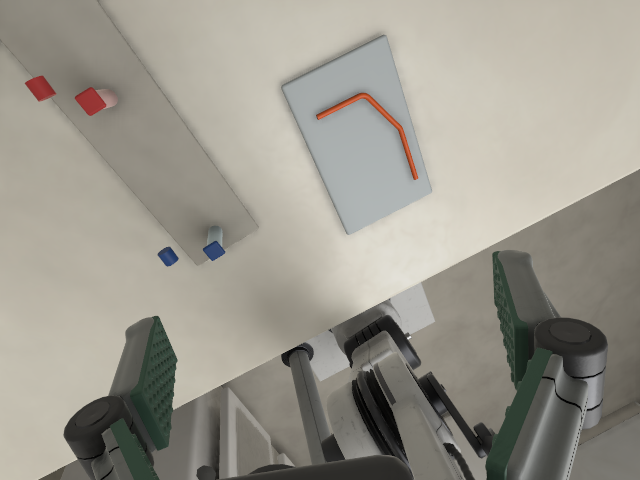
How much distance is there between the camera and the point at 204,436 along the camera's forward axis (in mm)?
1390

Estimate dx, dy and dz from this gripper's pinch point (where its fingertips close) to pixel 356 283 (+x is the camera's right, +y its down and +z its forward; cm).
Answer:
(5.5, 3.9, 41.9)

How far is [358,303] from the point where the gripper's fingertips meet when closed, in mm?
447

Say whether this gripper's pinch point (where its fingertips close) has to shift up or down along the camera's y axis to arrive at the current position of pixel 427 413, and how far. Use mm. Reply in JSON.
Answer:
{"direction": "down", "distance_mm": 126}

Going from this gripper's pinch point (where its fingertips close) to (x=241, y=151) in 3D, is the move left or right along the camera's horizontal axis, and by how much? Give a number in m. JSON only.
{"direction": "left", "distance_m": 0.100}

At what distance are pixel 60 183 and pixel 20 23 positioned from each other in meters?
0.160

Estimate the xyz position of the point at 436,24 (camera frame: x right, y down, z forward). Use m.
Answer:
(0.142, -0.262, 0.446)

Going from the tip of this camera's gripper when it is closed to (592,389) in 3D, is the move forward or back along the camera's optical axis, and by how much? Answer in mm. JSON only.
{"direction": "back", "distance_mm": 64}

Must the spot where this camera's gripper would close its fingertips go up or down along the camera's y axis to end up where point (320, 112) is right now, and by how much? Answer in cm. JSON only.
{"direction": "up", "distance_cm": 18.5}

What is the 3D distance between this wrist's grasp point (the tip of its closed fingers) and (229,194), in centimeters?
34.4

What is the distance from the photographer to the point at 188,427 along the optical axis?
136.8cm

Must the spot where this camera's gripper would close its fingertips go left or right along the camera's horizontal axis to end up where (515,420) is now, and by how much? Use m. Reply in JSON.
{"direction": "right", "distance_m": 0.038}

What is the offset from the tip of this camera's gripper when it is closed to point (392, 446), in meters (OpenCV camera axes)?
(0.062, 0.155, 0.170)

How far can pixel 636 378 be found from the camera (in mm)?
2592

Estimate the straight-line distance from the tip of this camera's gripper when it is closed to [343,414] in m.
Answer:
0.242

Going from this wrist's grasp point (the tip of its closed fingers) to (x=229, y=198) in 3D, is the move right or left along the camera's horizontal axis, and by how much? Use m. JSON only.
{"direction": "left", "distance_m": 0.119}

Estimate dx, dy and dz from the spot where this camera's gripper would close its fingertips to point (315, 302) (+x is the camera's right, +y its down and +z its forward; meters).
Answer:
(-0.010, 0.069, 0.416)

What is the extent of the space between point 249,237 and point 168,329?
0.184 metres

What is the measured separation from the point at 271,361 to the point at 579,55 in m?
1.638

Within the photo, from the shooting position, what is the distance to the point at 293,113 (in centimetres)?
44.4
